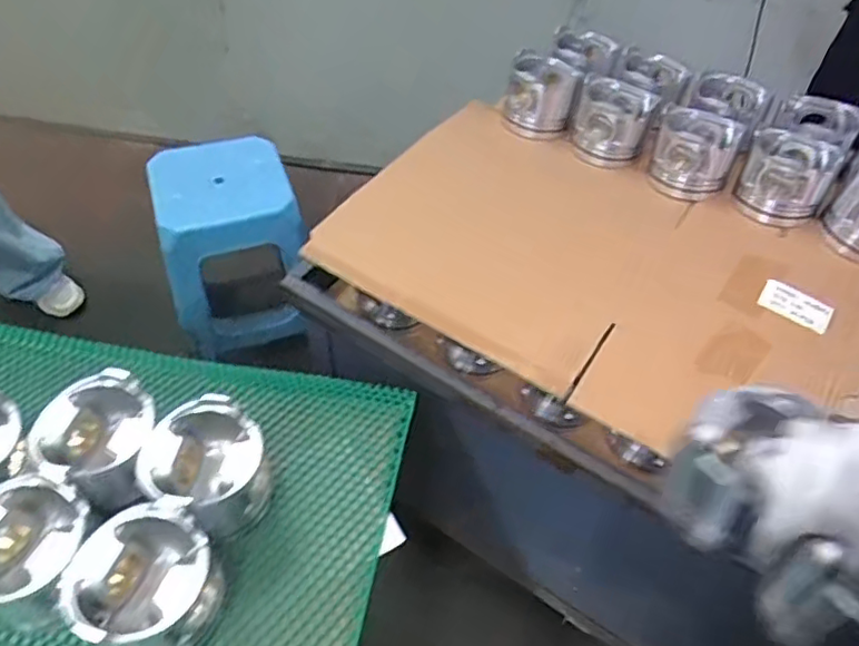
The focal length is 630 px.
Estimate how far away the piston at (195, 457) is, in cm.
63.8
